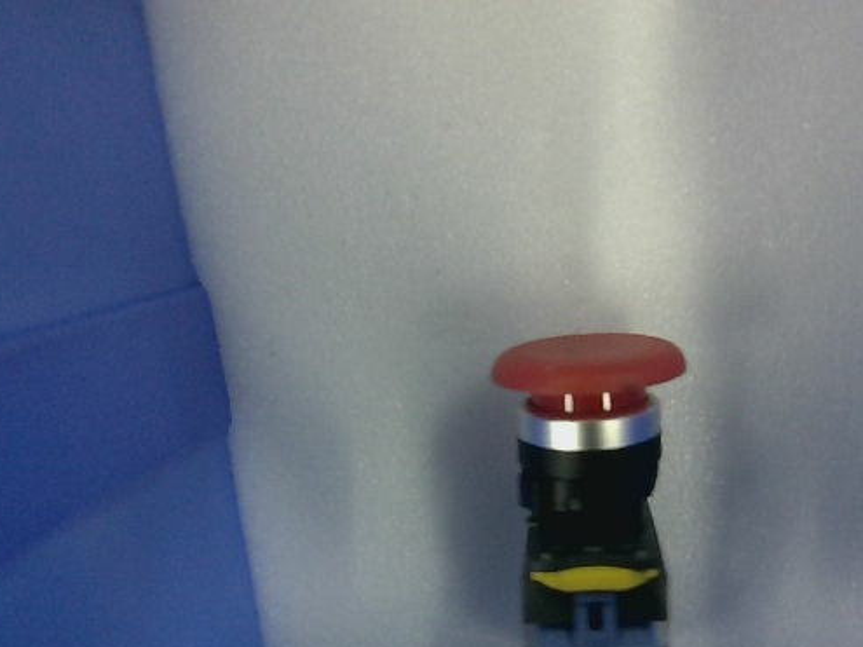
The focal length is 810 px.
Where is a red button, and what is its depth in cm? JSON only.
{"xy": [579, 375], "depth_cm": 15.6}
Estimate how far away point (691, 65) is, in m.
0.17
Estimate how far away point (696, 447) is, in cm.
18.8
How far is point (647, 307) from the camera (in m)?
0.18
